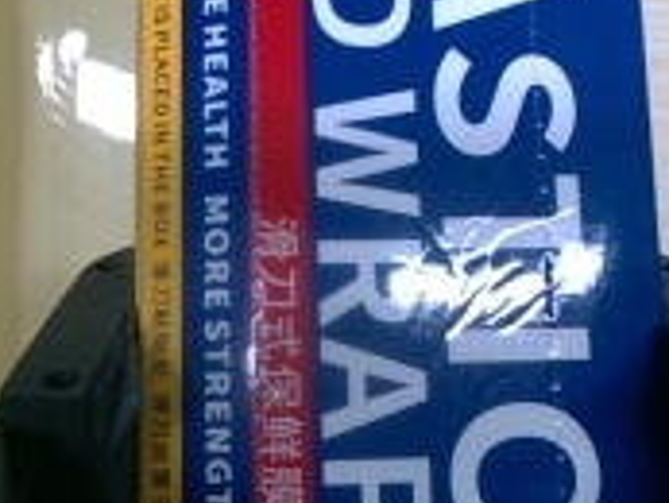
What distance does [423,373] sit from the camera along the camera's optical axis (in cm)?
8.7

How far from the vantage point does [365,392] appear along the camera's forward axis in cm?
8.6

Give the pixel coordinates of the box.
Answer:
(407,253)

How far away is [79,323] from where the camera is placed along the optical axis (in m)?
0.085

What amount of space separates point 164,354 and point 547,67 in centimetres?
5.2

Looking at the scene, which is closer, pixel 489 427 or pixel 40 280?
pixel 489 427

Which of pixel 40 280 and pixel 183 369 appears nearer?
pixel 183 369

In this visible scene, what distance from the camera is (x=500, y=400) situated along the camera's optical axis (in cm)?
8.8

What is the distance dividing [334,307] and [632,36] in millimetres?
45

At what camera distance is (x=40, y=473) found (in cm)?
7.4

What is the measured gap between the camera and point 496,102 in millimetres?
92

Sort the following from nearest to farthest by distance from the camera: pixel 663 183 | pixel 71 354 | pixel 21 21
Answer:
pixel 71 354
pixel 21 21
pixel 663 183

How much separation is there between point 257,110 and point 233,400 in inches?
1.21

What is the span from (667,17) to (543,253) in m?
0.334

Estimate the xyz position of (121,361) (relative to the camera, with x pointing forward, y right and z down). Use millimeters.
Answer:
(81, -21, 11)

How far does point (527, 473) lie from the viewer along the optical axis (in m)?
0.087

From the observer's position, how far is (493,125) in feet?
0.302

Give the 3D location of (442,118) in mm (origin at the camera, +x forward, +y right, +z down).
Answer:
(91, 12, -14)
